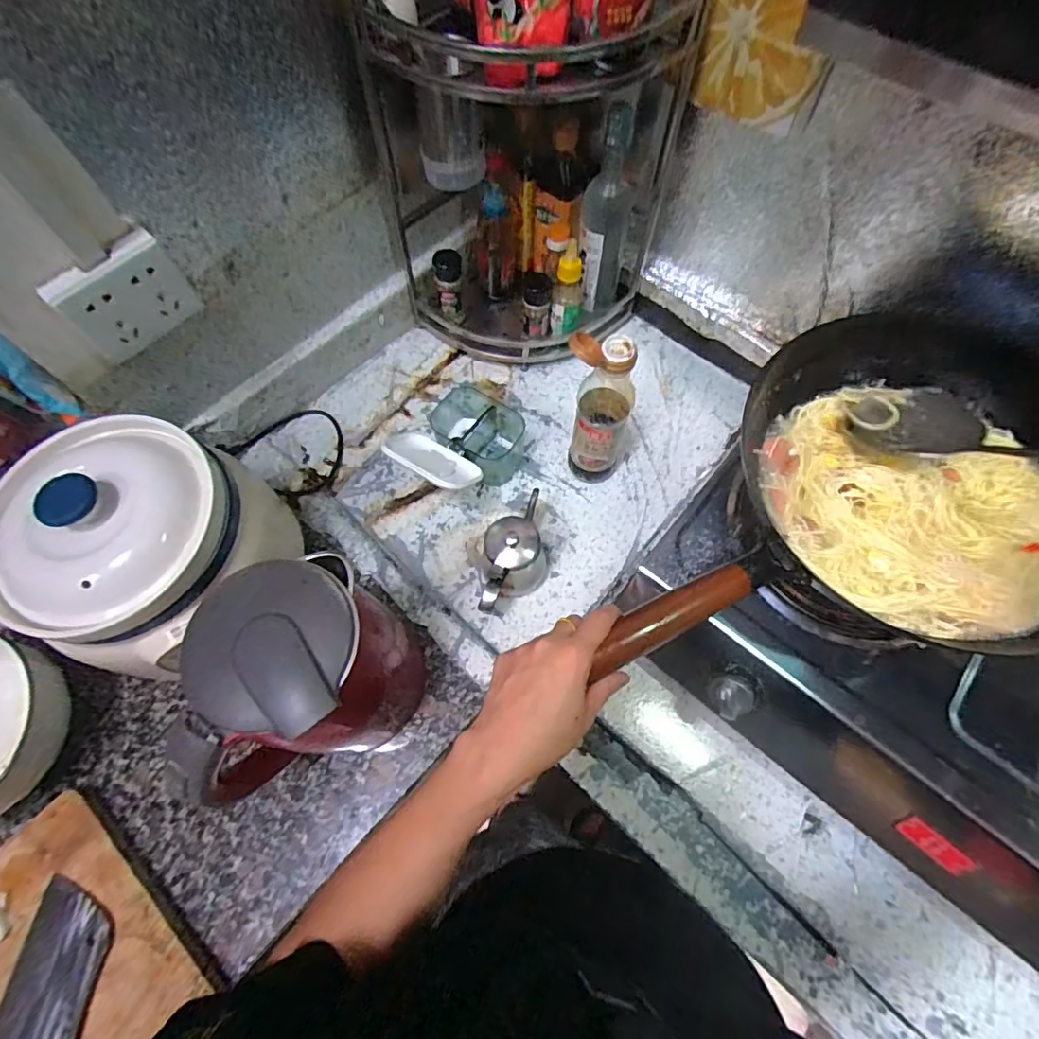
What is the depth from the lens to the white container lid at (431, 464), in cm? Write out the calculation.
Edge pixels: (391, 436), (474, 486)
True size parallel to the image plane ≈ 11.7 cm
Apparent size = √((474 − 391)² + (486 − 436)²) = 97 px
Focal length ≈ 530 px
Depth = focal length × true size ÷ apparent size = 530 × 11.7 ÷ 97 = 63.9 cm
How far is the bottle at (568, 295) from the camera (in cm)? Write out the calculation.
Edge pixels: (572, 240), (563, 338)
True size parallel to the image plane ≈ 13.6 cm
Apparent size = √((572 − 563)² + (338 − 240)²) = 98 px
Depth = focal length × true size ÷ apparent size = 530 × 13.6 ÷ 98 = 73.6 cm
